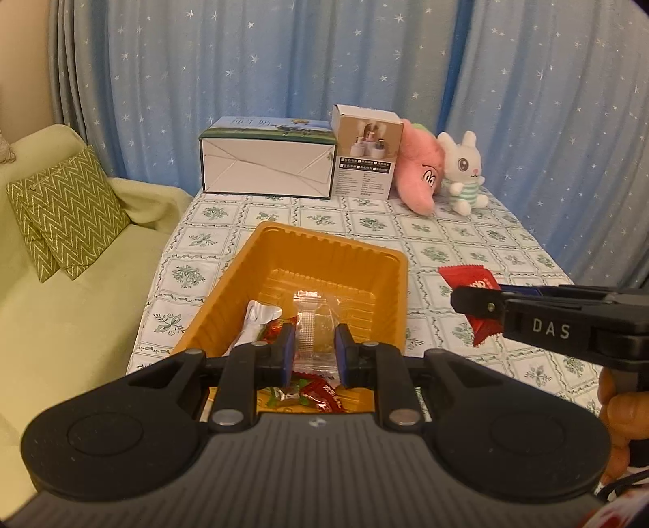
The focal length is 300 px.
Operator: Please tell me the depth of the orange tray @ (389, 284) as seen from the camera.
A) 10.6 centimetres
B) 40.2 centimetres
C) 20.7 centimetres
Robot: B
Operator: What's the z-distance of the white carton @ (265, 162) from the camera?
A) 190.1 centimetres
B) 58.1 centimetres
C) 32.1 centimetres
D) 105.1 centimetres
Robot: B
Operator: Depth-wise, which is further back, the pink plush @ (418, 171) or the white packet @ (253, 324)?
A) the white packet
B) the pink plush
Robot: B
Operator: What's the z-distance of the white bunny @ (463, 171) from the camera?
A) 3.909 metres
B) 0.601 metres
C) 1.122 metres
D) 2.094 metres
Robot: B
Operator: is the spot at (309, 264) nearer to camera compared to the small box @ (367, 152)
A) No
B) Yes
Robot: B
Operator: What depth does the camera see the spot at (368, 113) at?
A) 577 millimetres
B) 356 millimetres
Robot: A
